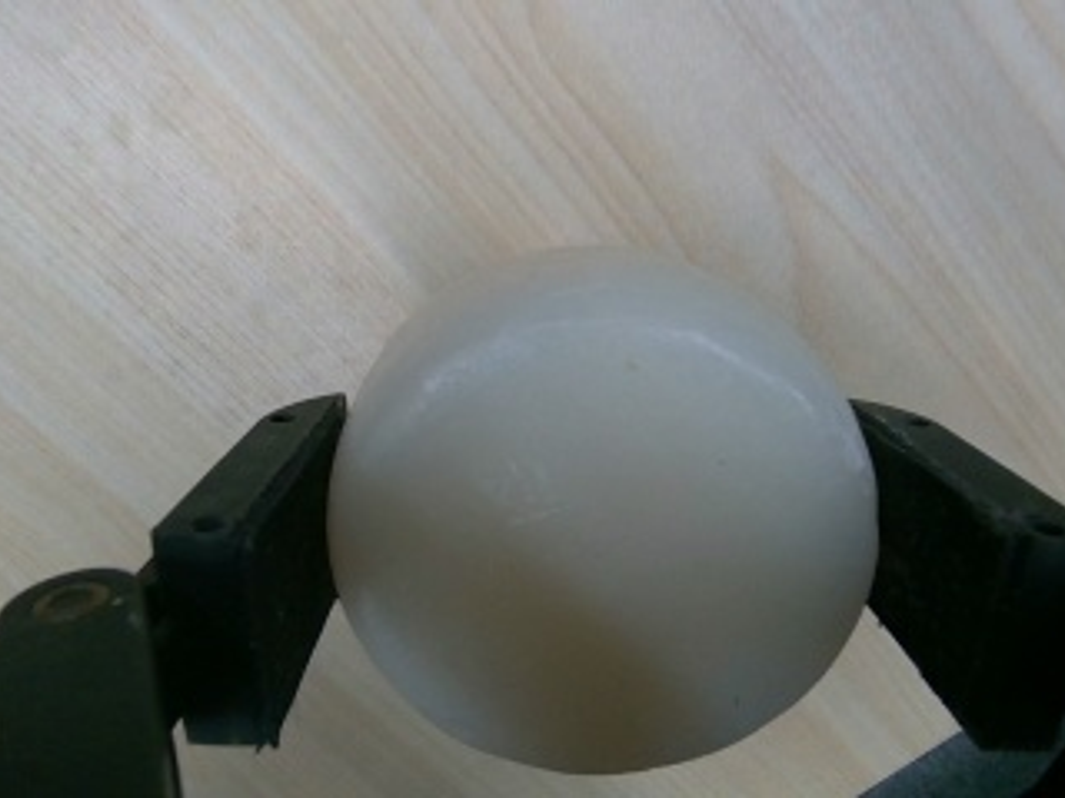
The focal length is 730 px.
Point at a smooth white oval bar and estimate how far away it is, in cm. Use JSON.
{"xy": [604, 493], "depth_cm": 7.1}
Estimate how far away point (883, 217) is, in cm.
14.2
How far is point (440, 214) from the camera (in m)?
0.14
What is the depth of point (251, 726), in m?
0.07
